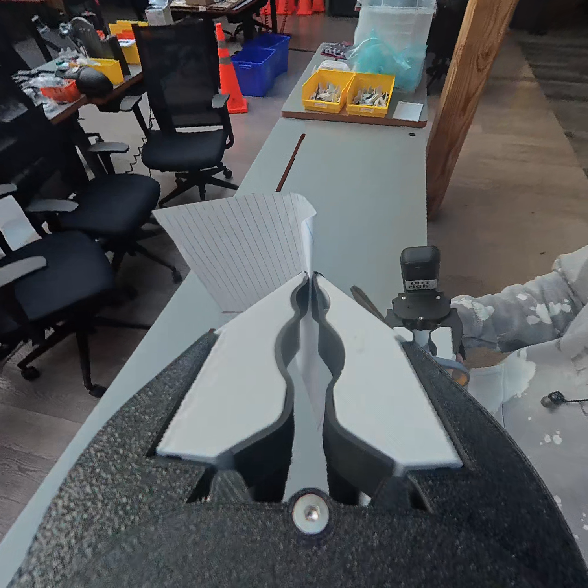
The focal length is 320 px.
Q1. How far back from the lens is the grey table @ (357, 185)? Round it.
A1. 1.3 m

Q2. Is pixel (135, 259) farther from the camera than the wooden post @ (476, 54)? (Y/N)
A2. Y

Q3. From where the camera sits, does pixel (55, 104) lie nearer than pixel (251, 273)? (Y/N)
A3. N

Q4. Give the depth of pixel (458, 267) relative to the camera. Round it.
A4. 2.0 m

Q5. How far is the wooden post @ (476, 54) to pixel (251, 273)? Round it.
A5. 2.0 m

